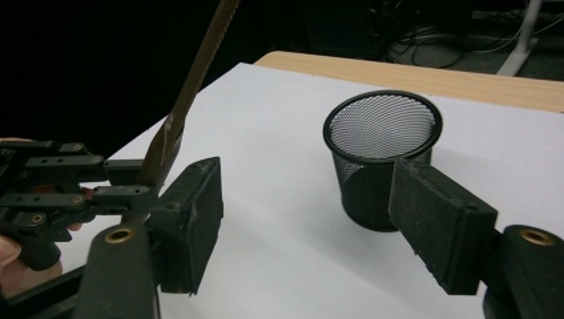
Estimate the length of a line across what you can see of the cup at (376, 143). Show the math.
Actual span: about 11.8 cm
Opposite edges: (344, 208), (402, 92)
Span in pixels = sqrt((402 - 344)^2 + (208 - 92)^2) = 130 px
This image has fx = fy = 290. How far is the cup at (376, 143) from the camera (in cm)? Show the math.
Distance = focal length * actual span / span in pixels = 290 * 11.8 / 130 = 26.3 cm
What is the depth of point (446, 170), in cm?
29.7
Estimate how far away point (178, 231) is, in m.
0.07
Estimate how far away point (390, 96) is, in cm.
25.1
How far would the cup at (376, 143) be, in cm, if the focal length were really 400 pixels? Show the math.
Distance = focal length * actual span / span in pixels = 400 * 11.8 / 130 = 36.3 cm
